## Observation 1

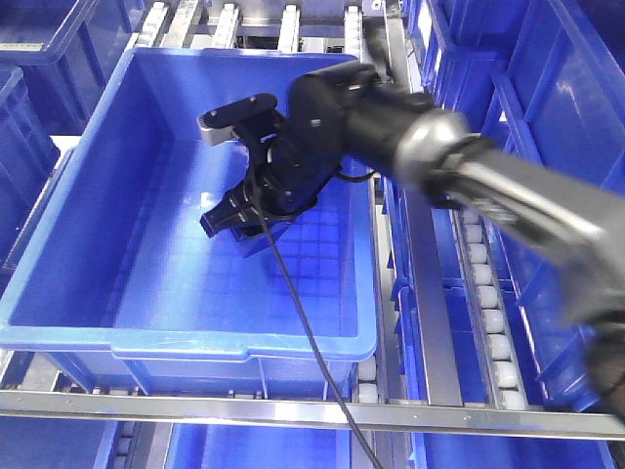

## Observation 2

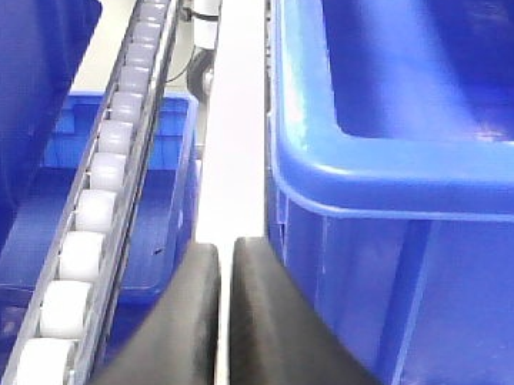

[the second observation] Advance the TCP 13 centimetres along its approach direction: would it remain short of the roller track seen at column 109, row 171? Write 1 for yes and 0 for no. 1
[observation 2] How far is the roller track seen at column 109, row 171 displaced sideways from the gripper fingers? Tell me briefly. Something like 6.4 centimetres to the left.
